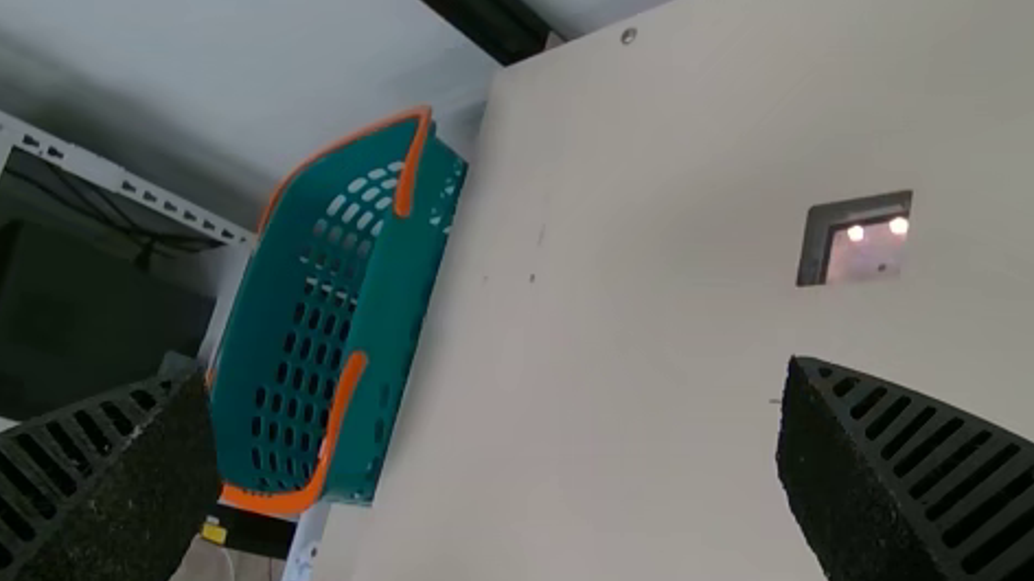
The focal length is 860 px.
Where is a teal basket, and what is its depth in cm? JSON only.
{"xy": [318, 345], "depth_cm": 93.8}
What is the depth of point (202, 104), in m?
1.16
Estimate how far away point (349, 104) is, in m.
1.07
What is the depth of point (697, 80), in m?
0.60
